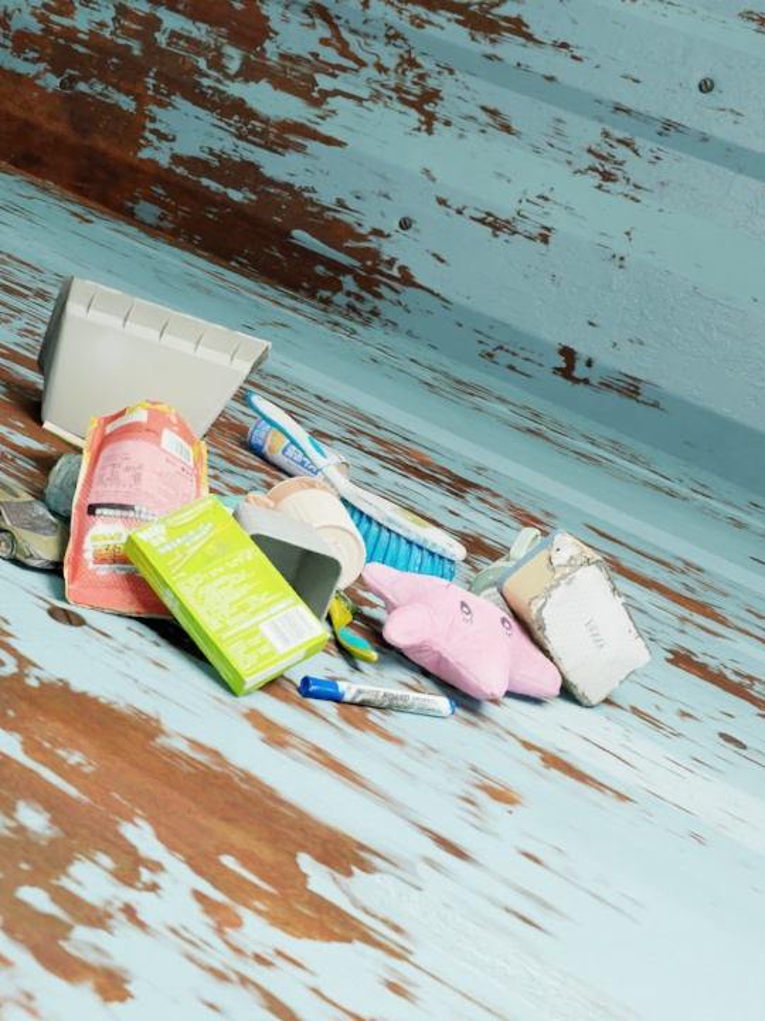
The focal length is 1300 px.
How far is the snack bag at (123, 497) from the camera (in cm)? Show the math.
Edge pixels: (159, 402), (117, 613)
Physical size across the view ~ 18.0 cm
Apparent size = sqrt((159 - 117)**2 + (613 - 402)**2) = 215 px
Distance from the camera = focal length * physical size / apparent size = 1300 * 18.0 / 215 = 108.8 cm
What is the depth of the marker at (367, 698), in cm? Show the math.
Edge pixels: (298, 686), (455, 708)
Physical size across the view ~ 12.7 cm
Apparent size = sqrt((455 - 298)**2 + (708 - 686)**2) = 159 px
Distance from the camera = focal length * physical size / apparent size = 1300 * 12.7 / 159 = 103.8 cm
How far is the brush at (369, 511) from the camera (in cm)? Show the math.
Edge pixels: (244, 395), (464, 559)
Physical size across the view ~ 28.9 cm
Apparent size = sqrt((464 - 244)**2 + (559 - 395)**2) = 274 px
Distance from the camera = focal length * physical size / apparent size = 1300 * 28.9 / 274 = 137.1 cm
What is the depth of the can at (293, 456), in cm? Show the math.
Edge pixels: (247, 436), (349, 474)
Physical size across the view ~ 13.5 cm
Apparent size = sqrt((349 - 247)**2 + (474 - 436)**2) = 109 px
Distance from the camera = focal length * physical size / apparent size = 1300 * 13.5 / 109 = 161.0 cm
